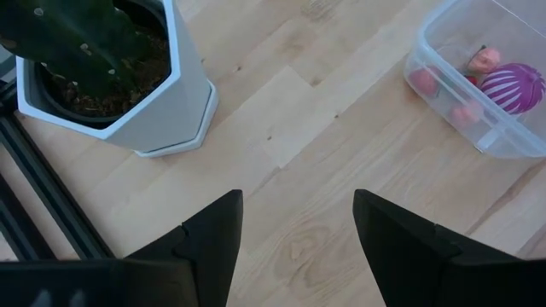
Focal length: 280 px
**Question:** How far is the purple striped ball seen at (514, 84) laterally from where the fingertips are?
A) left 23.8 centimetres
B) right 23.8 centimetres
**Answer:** B)

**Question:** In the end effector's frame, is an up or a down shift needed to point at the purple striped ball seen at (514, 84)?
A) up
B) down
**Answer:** A)

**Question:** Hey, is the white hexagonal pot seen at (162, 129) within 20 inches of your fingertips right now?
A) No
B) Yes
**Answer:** B)

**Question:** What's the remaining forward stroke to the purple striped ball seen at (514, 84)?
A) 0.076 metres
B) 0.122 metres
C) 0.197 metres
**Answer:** C)

